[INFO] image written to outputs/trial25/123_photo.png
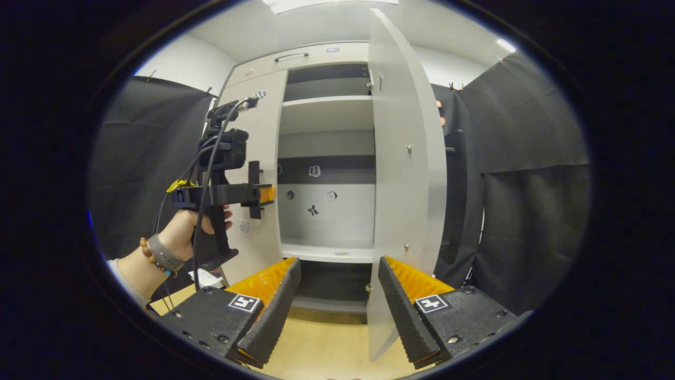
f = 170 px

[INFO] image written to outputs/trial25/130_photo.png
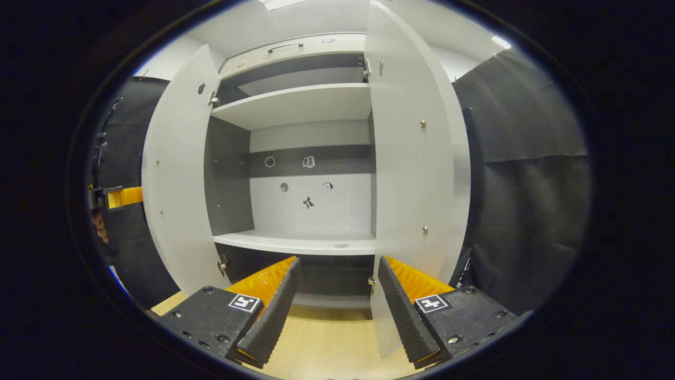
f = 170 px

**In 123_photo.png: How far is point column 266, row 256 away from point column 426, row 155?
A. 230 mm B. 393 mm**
B.

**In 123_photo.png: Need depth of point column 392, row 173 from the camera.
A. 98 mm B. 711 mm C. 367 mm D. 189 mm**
D.

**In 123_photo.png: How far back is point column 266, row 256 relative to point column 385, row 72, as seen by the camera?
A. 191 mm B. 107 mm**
A.

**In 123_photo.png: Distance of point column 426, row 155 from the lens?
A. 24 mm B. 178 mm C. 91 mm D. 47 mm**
C.

